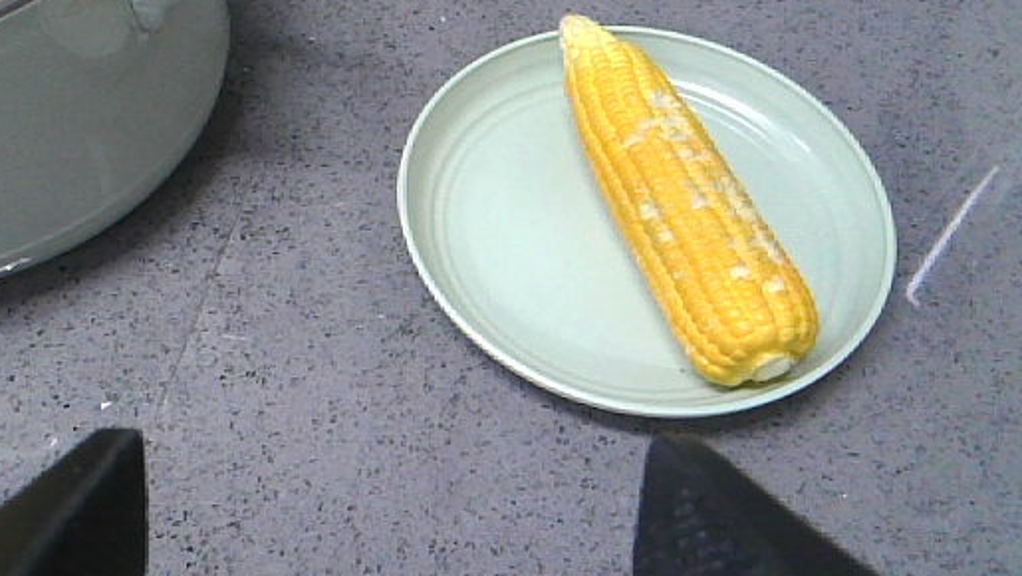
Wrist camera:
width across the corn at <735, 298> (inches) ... 1.8
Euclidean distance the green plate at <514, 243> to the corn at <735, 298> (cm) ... 9.6
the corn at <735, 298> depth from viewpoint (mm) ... 342
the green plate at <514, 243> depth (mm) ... 406
